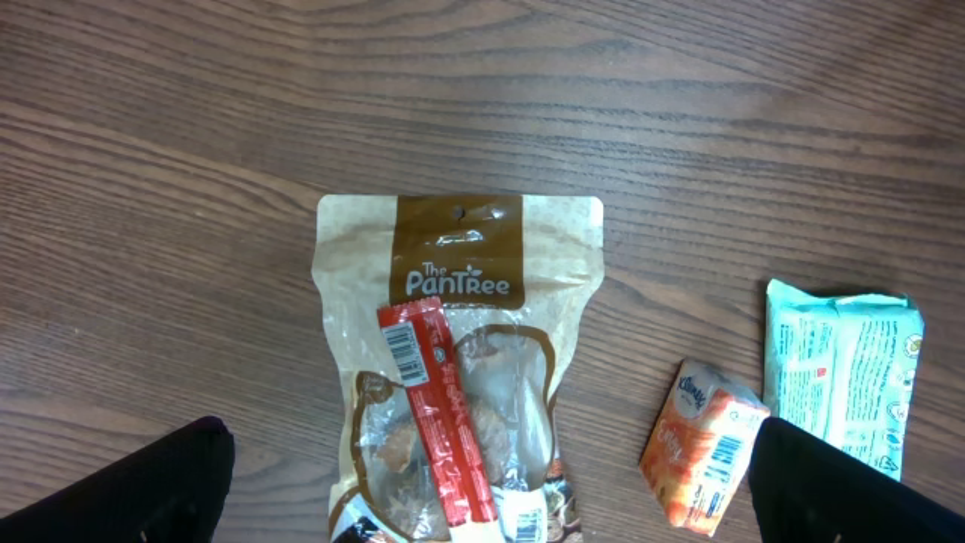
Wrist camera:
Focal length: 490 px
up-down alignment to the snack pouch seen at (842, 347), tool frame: Down 78 mm.
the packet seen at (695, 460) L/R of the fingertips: Right.
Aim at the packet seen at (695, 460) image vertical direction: Down.
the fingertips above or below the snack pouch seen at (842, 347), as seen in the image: Below.
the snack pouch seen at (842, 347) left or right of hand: Right.
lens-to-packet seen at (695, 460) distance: 244 mm.
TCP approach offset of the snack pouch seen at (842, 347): 145 mm.
